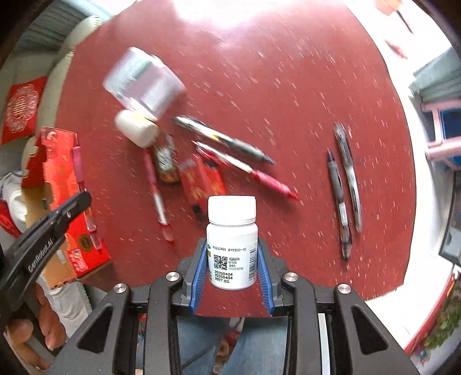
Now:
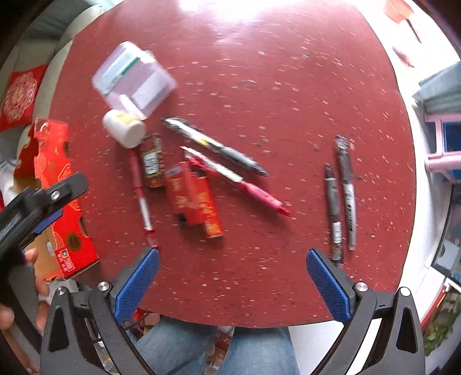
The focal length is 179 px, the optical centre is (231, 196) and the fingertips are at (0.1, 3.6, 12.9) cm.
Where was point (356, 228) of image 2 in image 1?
[361, 209]
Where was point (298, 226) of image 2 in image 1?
[307, 209]
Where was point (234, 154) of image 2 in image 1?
[243, 147]
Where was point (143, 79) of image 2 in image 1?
[153, 82]
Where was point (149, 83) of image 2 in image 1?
[159, 85]
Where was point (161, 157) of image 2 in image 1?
[175, 153]
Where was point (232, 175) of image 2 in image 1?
[243, 166]
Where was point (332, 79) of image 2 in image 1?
[327, 73]
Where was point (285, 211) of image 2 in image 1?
[294, 196]
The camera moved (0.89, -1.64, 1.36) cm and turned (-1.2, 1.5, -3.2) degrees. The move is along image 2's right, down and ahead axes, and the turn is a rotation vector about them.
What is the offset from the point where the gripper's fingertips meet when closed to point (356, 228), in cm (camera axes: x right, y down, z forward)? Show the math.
Same point in image 1: (361, 209)
Lens distortion: too large to triangulate
Depth by eye ≈ 17.8 cm
Right of the camera ≈ 15.4 cm
Down from the camera ≈ 3.9 cm
Offset = (right, down, depth) - fingertips = (15.4, 3.9, 17.8) - (0.1, 3.6, 12.9) = (15.3, 0.3, 4.9) cm
Is that point where the fingertips would close? no
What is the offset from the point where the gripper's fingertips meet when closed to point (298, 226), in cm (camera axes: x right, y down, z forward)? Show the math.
Same point in image 1: (307, 209)
Lens distortion: small
Without the rotation = (307, 209) rotated by (1.2, -1.5, 3.2) degrees = (301, 209)
Disparity in y = 209 - 226 = -17 px
Pixels from centre = 209 - 196 = 13 px
Depth = (focal length · move down - pixels from centre · move ahead) / disparity = (179 · (-1.64) - 13 · 1.36) / (-17) = (-293.56 - 17.68) / (-17) = -311.24 / (-17) = 18.3 cm
Right of the camera ≈ 7.4 cm
Down from the camera ≈ 3.2 cm
Offset = (right, down, depth) - fingertips = (7.4, 3.2, 18.3) - (0.1, 3.6, 12.9) = (7.3, -0.4, 5.4) cm
Is that point where the fingertips would close? no
